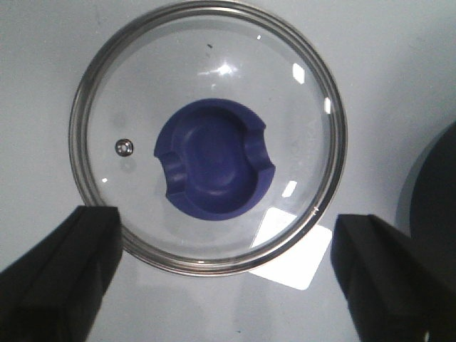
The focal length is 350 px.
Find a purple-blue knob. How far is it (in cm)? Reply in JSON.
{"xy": [214, 167], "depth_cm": 18.1}
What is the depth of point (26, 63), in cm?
21.4
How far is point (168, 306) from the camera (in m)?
0.244
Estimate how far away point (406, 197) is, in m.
0.248
